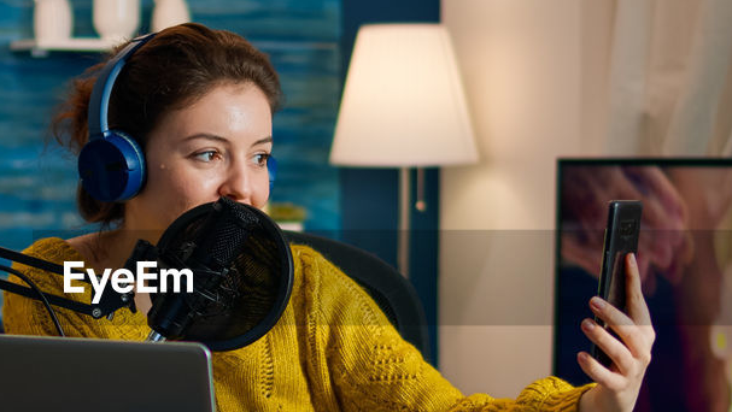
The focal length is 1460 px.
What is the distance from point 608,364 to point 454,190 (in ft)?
9.11

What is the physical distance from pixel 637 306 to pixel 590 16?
7.06ft

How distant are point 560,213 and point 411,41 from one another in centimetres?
107

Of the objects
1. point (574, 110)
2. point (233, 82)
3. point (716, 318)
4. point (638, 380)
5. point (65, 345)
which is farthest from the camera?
point (574, 110)

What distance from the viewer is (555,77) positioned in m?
3.58

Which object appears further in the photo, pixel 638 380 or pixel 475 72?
pixel 475 72

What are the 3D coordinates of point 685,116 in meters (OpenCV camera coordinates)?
(0.63, -0.18, 2.94)

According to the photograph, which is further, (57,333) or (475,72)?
(475,72)

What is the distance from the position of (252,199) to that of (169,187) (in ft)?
0.29

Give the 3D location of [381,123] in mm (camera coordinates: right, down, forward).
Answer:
(38, -204, 3641)

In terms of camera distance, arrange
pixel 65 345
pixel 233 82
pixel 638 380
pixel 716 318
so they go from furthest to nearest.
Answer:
pixel 716 318 → pixel 233 82 → pixel 638 380 → pixel 65 345

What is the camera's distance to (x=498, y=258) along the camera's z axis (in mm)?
3885

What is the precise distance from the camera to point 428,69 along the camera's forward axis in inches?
145

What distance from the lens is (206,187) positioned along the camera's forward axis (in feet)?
5.04

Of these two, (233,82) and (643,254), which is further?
(643,254)

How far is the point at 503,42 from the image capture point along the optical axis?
12.5ft

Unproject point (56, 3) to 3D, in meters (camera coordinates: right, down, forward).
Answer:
(-0.77, -0.50, 3.60)

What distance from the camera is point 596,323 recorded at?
1260mm

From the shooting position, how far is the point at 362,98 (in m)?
3.68

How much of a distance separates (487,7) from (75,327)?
255 cm

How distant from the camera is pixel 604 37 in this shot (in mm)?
3317

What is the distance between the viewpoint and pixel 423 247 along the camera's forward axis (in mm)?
4102

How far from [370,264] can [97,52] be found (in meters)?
1.96
